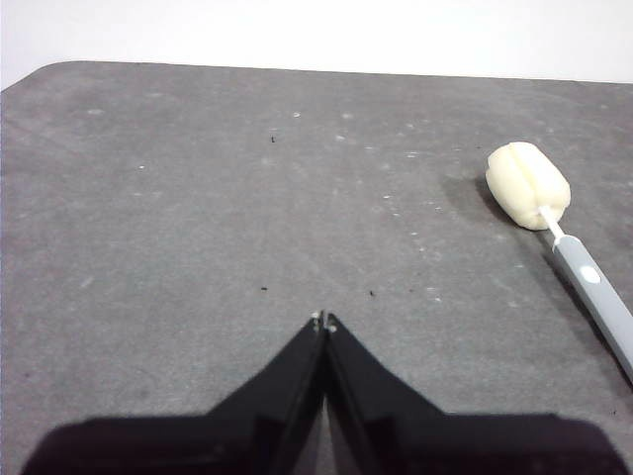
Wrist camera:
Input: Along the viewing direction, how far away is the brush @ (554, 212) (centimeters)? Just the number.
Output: 36.1
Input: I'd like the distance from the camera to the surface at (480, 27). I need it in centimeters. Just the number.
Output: 67.0
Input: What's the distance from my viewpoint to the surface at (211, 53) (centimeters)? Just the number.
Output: 66.9
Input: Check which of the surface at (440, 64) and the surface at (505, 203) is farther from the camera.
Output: surface at (440, 64)
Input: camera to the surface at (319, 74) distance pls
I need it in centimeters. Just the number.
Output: 67.7
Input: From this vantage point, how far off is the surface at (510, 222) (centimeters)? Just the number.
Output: 38.0
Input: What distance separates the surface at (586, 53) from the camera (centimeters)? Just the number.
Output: 70.1
